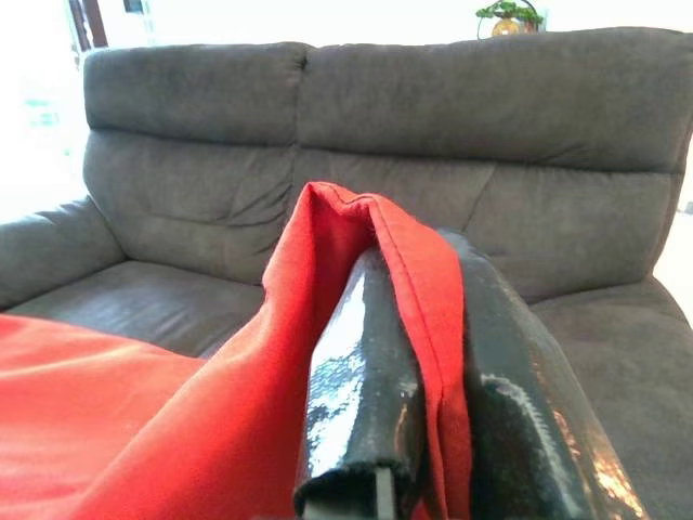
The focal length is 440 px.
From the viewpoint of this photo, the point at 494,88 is 70.5 cm away.
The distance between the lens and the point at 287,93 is 88.1 cm.
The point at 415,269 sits 6.2 cm from the camera.
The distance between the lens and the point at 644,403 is 47.0 cm.
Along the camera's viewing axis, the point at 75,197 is 115.8 cm out.
